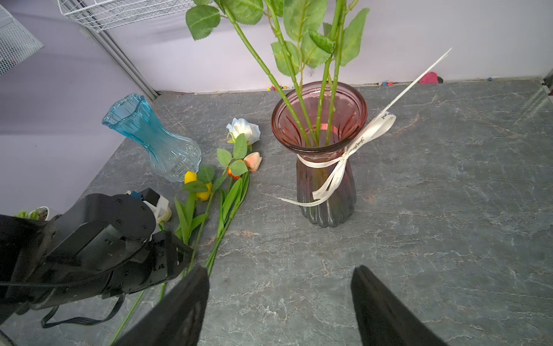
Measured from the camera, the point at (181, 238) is forty centimetres away.
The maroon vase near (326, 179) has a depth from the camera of twenty-three centimetres.
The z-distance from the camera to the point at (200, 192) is forty-three centimetres.
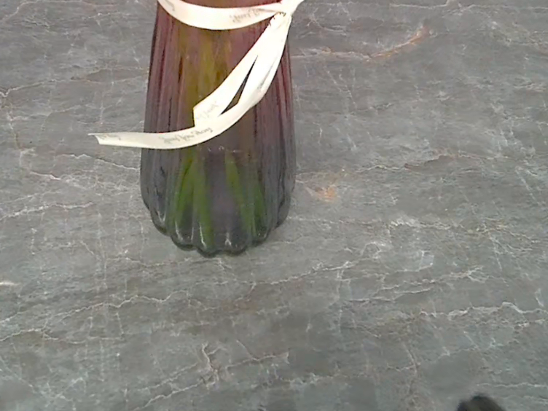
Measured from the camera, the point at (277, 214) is thirty-two centimetres away.
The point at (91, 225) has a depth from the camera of thirty-three centimetres.
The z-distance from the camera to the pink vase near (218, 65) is twenty-one centimetres.
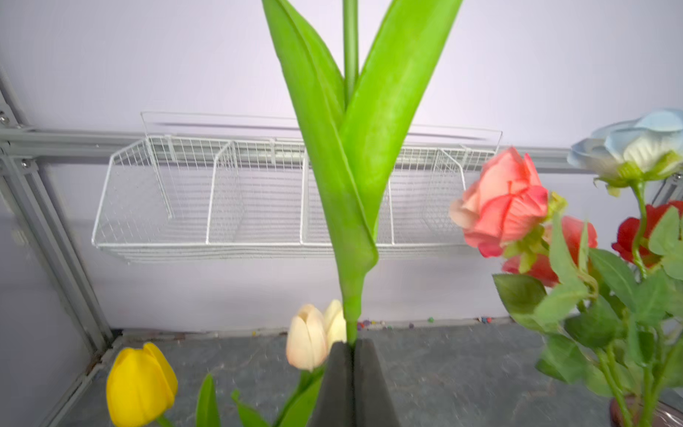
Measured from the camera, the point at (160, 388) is seventeen centimetres away.
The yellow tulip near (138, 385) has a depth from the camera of sixteen centimetres.
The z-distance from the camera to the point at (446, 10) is seven centimetres.
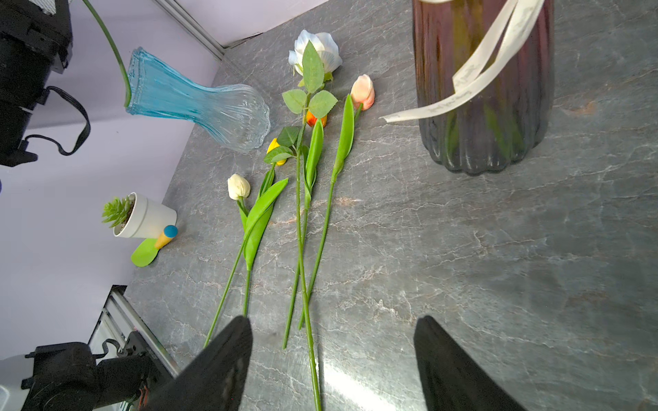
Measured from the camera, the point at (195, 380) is six centimetres away.
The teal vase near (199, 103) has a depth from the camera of thirty-six centimetres.
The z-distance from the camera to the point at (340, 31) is forty-three centimetres.
